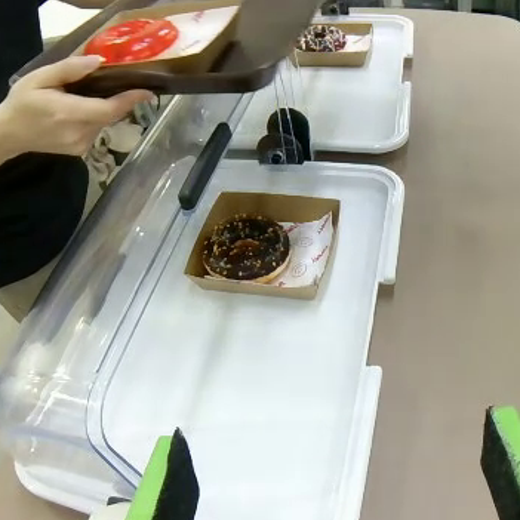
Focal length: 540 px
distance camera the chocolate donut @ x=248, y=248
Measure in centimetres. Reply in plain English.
Seen from the camera, the chocolate donut @ x=248, y=248 lies at a depth of 56.0 cm.
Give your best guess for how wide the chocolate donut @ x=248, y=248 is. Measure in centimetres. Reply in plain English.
A grasp on the chocolate donut @ x=248, y=248 requires a jaw opening of about 9.2 cm.
